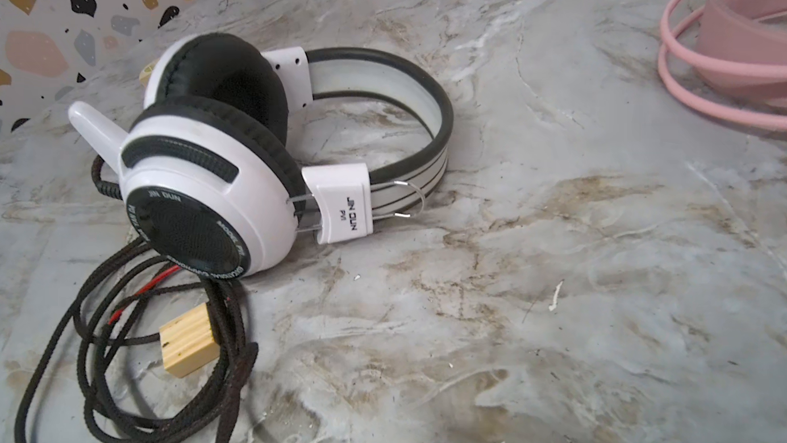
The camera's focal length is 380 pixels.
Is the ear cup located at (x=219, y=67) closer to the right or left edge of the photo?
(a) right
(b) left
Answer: (b) left
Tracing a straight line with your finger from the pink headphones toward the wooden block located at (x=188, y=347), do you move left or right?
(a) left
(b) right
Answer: (a) left
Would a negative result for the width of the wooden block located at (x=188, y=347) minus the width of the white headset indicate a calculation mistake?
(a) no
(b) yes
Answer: (a) no
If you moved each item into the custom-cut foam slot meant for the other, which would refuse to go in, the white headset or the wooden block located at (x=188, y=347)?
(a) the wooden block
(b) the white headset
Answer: (b) the white headset
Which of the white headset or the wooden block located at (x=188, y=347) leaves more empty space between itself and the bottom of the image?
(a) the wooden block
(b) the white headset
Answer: (b) the white headset
